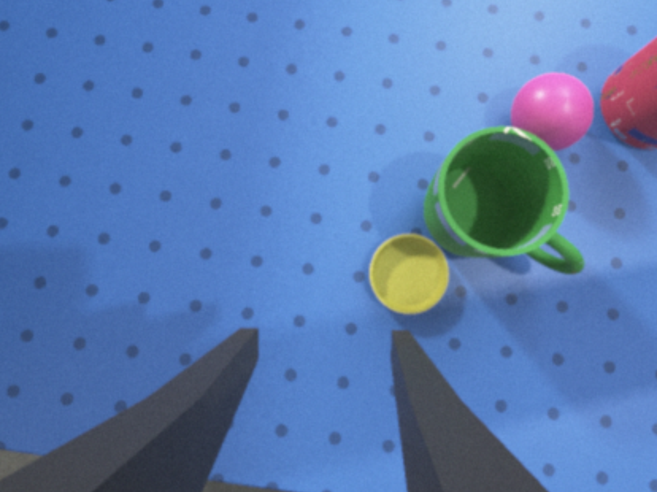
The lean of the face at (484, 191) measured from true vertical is 90°.
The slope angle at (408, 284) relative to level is 0°.
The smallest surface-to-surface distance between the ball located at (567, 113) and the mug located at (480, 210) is 2.2 cm.
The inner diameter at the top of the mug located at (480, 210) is 7.2 cm.
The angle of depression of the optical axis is 85°.
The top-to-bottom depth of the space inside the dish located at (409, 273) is 0.9 cm.
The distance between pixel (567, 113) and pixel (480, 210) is 9.2 cm.
